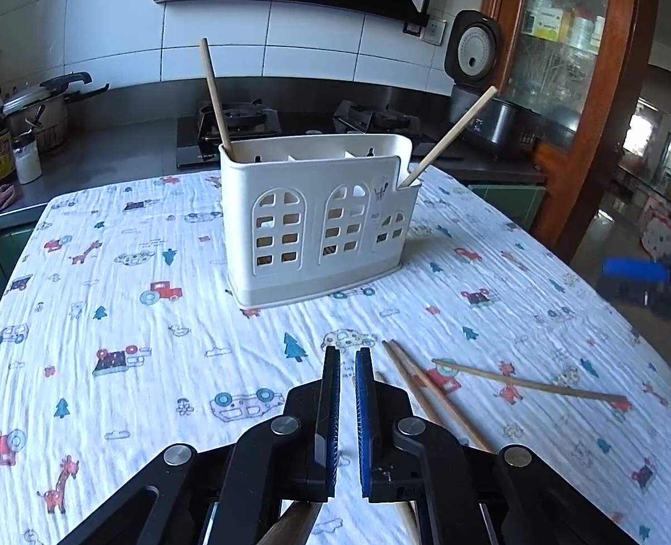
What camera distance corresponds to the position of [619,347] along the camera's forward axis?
328mm

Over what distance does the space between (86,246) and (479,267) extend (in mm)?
515

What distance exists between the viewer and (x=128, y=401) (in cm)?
22.0

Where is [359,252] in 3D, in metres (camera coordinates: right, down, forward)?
(0.024, -0.020, 0.341)

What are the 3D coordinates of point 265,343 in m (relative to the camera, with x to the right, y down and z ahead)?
(-0.061, 0.061, 0.289)

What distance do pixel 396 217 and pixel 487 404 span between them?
0.655ft

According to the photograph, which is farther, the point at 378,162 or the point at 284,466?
the point at 378,162

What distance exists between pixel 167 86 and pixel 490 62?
1.142 metres

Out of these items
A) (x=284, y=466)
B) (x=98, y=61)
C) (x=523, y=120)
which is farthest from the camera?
(x=523, y=120)

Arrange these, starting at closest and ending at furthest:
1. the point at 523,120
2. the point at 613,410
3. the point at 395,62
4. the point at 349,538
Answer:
the point at 349,538 < the point at 613,410 < the point at 523,120 < the point at 395,62

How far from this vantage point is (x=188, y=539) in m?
0.051

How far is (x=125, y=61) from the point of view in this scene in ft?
2.438

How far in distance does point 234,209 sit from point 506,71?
1324mm

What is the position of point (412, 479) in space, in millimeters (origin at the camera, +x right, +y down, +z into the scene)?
(17, 47, 67)

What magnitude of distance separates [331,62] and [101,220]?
94.1 cm

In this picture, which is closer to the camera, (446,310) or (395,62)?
(446,310)

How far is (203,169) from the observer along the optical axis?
61.5cm

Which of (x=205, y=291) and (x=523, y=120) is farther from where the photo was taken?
(x=523, y=120)

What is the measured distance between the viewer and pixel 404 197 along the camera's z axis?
33.1 cm

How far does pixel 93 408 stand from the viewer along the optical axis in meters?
0.206

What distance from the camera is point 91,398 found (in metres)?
0.211

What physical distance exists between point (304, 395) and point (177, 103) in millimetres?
1073

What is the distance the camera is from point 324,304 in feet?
1.106
